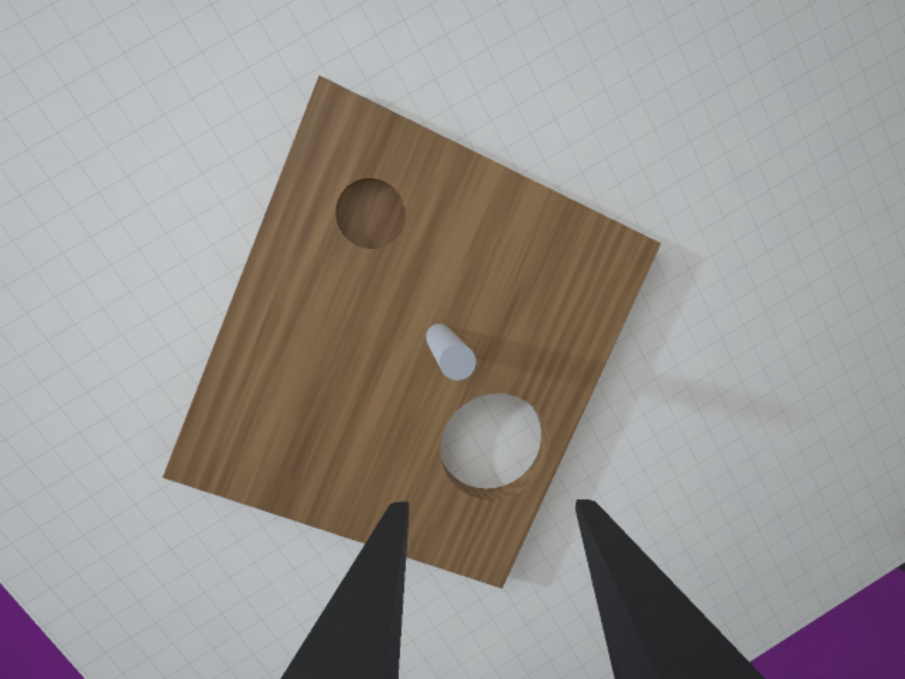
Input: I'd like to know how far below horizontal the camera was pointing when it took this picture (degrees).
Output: 79
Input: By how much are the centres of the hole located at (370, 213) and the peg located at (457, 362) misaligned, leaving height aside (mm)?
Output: 64
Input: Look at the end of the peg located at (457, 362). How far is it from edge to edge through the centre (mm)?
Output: 12
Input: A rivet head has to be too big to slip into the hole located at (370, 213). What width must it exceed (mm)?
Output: 31
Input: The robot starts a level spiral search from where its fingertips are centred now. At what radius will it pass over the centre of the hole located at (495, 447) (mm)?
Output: 33
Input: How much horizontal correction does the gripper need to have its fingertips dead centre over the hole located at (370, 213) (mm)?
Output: 95
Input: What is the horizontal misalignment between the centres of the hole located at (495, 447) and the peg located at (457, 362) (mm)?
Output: 62
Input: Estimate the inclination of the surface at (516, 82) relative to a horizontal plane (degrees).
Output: 0
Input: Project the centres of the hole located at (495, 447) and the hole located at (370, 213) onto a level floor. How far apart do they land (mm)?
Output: 126
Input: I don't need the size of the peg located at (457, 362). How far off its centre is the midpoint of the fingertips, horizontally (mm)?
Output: 33
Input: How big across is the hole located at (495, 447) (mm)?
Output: 55
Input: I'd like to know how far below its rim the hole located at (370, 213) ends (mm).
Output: 6
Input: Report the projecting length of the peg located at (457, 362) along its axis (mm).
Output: 65
